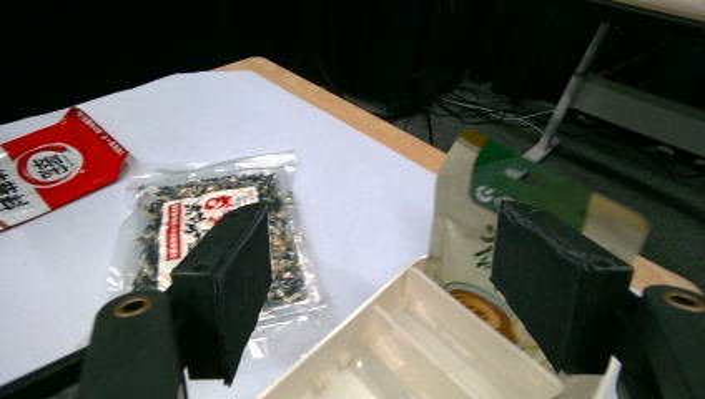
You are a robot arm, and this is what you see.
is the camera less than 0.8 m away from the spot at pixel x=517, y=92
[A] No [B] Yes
[A] No
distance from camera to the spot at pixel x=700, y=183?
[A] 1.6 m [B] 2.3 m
[A] 1.6 m
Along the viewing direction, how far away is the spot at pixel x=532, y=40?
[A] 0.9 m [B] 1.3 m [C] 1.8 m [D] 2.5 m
[C] 1.8 m
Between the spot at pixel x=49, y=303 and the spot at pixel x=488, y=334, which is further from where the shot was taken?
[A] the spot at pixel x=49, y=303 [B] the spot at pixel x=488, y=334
[A] the spot at pixel x=49, y=303
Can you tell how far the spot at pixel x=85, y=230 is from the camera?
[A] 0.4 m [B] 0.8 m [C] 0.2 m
[A] 0.4 m
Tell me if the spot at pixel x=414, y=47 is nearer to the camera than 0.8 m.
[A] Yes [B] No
[B] No
